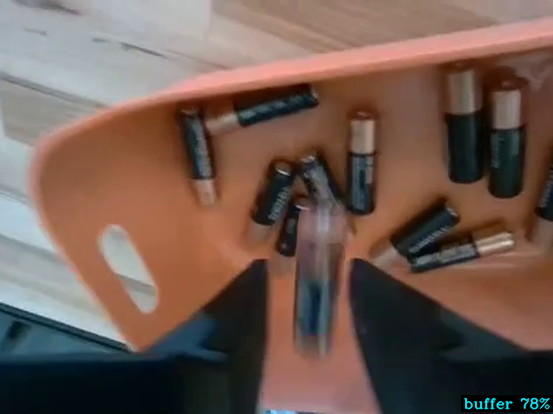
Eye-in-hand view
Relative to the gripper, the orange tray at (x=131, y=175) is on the left.
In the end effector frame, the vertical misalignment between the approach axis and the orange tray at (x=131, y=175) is 0.014 meters up.
